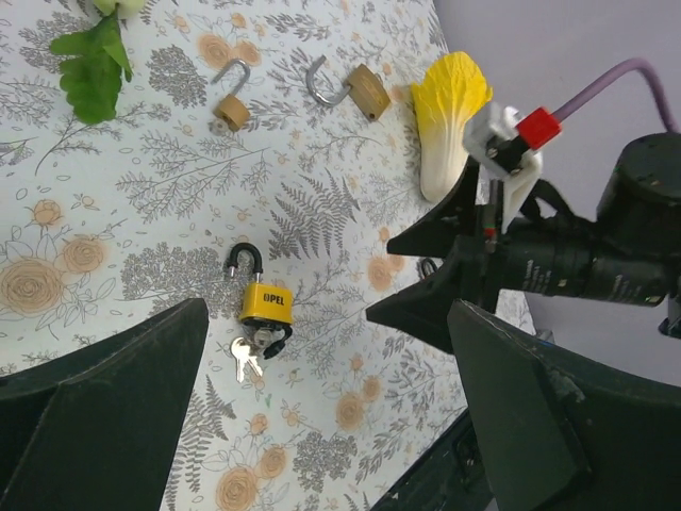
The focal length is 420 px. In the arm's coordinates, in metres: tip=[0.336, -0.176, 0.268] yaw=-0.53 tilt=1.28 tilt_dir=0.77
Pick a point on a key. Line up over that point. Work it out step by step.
Key: pixel (239, 346)
Spot straight below the gripper: (122, 351)
Offset right in the image ~ 0.101 m
Offset up in the image ~ 0.012 m
Image right, in the arm's axes = (cos(yaw), sin(yaw)) = (cos(-0.53), sin(-0.53)) = (0.863, -0.506)
Image up, in the arm's axes = (-sin(yaw), cos(yaw)) = (0.506, 0.863)
Move = offset right * image right + offset up * image up = 0.101 * (0.863, -0.506) + 0.012 * (0.506, 0.863) = (0.093, -0.041) m
New position = tip + move = (0.336, -0.176) + (0.093, -0.041) = (0.429, -0.217) m
Length of the move = sqrt(0.093**2 + (-0.041)**2) = 0.102 m
Lined up before moving (within 0.02 m)? 0.102 >= 0.02, so no
